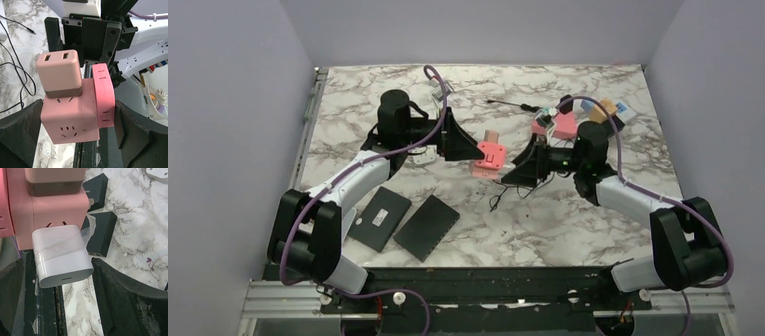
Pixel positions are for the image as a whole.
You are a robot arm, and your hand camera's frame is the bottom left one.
The camera is separated from the white plug near x=62, y=258 by 4 inches.
